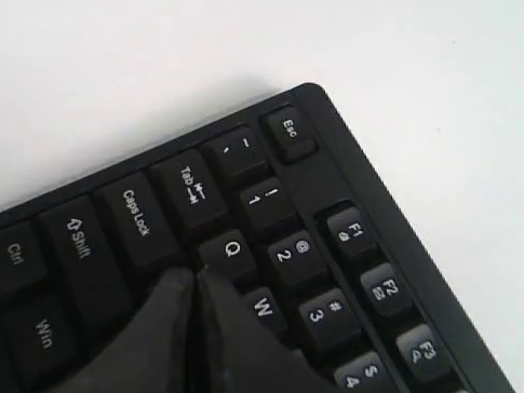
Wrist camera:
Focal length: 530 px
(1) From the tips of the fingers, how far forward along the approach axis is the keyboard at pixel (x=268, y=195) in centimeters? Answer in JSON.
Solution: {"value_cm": 5.3}
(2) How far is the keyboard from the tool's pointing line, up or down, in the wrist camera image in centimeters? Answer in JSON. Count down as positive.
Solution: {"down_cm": -1.3}
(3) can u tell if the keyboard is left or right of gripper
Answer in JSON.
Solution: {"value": "right"}
